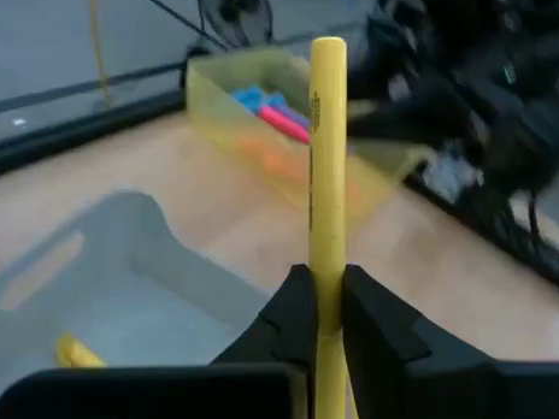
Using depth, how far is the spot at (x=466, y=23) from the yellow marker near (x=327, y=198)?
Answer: 24.0 cm
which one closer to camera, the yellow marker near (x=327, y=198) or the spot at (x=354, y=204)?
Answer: the yellow marker near (x=327, y=198)
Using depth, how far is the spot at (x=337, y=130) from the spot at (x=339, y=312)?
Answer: 4.5 cm
